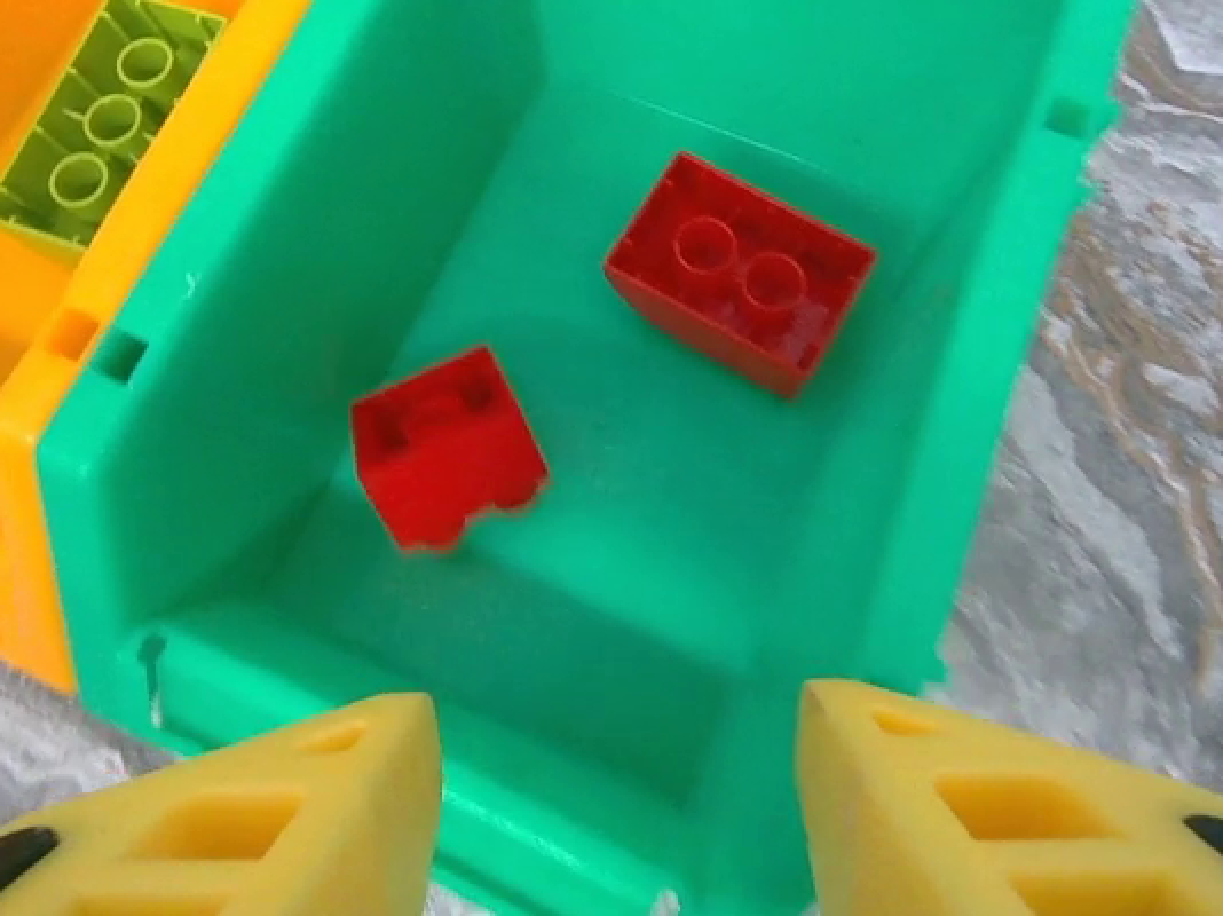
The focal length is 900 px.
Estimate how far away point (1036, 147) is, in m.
0.130
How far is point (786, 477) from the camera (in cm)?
19.3
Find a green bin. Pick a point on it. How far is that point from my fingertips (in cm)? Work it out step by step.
Where the fingertips would meet: at (617, 728), depth: about 9.3 cm
Green bin: at (791, 1), depth: about 16.6 cm
Forward = object depth - fingertip depth = 16.6 - 9.3 = 7.3 cm
Right of the fingertips: about 3.3 cm
Down from the fingertips: about -10.8 cm
Distance = sqrt(forward^2 + right^2 + down^2) = sqrt(7.3^2 + 3.3^2 + (-10.8)^2) = 13.4 cm
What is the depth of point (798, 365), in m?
0.182
